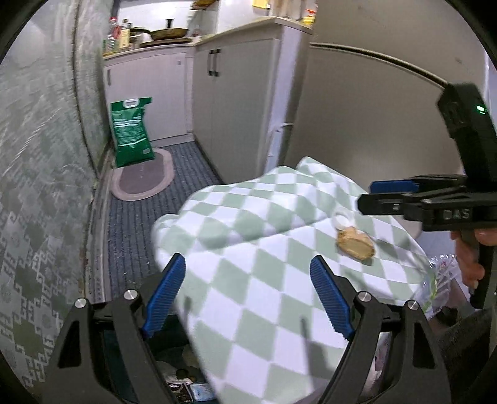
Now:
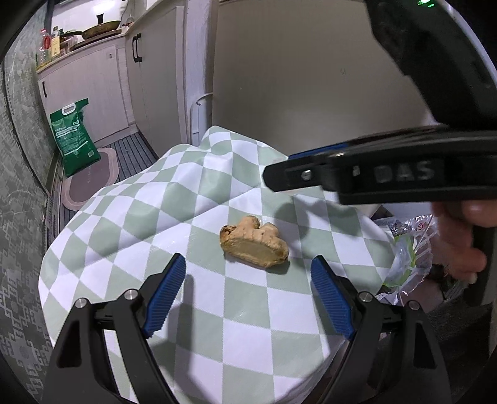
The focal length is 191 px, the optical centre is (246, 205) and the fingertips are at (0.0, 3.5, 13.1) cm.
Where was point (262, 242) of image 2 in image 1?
[365, 242]
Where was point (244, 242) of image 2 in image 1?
[354, 241]
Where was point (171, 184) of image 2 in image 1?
[299, 196]
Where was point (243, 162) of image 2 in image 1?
[341, 190]
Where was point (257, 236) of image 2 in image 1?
[362, 238]
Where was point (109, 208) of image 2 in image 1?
[246, 204]
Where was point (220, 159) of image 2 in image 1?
[327, 185]
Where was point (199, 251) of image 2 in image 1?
[322, 247]
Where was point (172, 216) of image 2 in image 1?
[303, 219]
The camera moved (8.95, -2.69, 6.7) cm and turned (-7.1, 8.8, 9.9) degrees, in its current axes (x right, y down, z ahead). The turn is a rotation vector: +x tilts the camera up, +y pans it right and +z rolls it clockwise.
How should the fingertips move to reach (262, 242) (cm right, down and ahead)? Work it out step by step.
In image 1: (365, 242)
Lens distortion: too large to triangulate
Estimated depth ~ 12.2 cm
Right of the camera = (x - centre x) * depth / focal length = (262 - 246) * 12.2 / 191 = 1.0 cm
Down from the camera = (y - centre y) * depth / focal length = (242 - 205) * 12.2 / 191 = 2.4 cm
Offset = (right, down, depth) - fingertips = (1.0, 2.4, 12.2) - (0.0, 3.5, 13.1) = (1.0, -1.1, -0.9) cm
Between the fingers? maybe
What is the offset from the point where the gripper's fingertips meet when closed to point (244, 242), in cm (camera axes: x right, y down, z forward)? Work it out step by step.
In image 1: (354, 241)
Lens distortion: too large to triangulate
Estimated depth ~ 12.6 cm
Right of the camera = (x - centre x) * depth / focal length = (244 - 246) * 12.6 / 191 = -0.1 cm
Down from the camera = (y - centre y) * depth / focal length = (242 - 205) * 12.6 / 191 = 2.4 cm
Offset = (right, down, depth) - fingertips = (-0.1, 2.4, 12.6) - (0.0, 3.5, 13.1) = (-0.1, -1.1, -0.5) cm
Between the fingers? maybe
